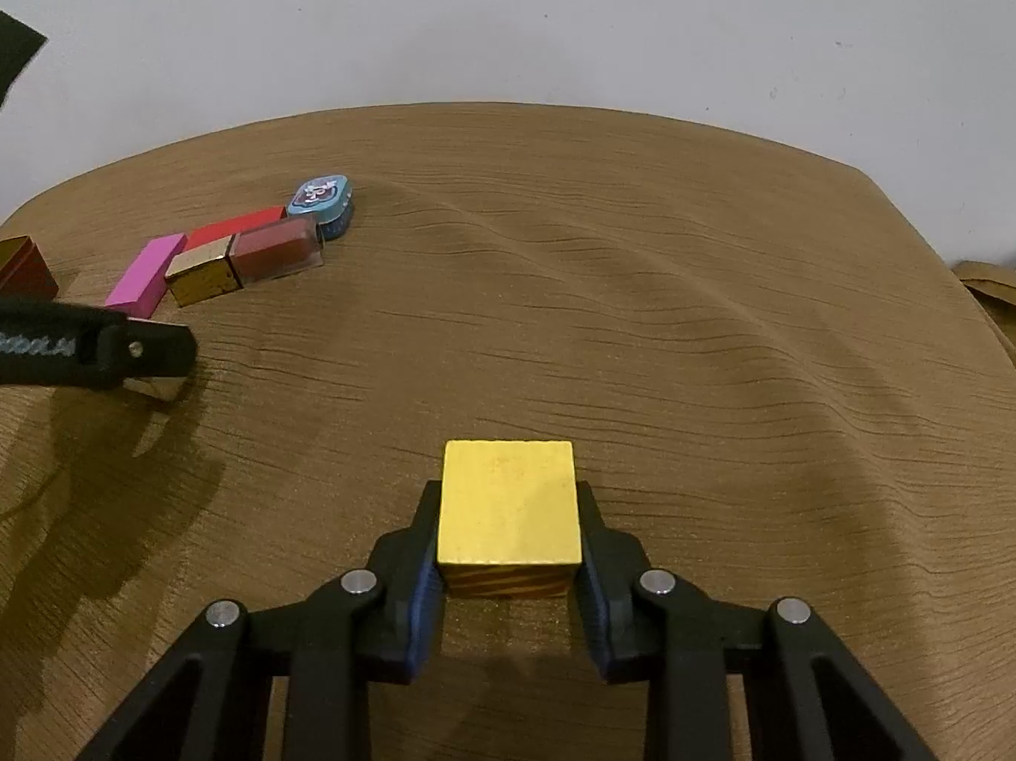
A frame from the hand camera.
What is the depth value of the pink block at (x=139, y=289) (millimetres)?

172 mm

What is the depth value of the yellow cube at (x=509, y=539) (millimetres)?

88 mm

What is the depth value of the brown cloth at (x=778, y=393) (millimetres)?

151 mm

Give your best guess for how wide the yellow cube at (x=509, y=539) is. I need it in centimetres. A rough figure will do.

3 cm

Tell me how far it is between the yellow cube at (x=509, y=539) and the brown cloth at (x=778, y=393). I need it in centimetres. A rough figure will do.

12 cm

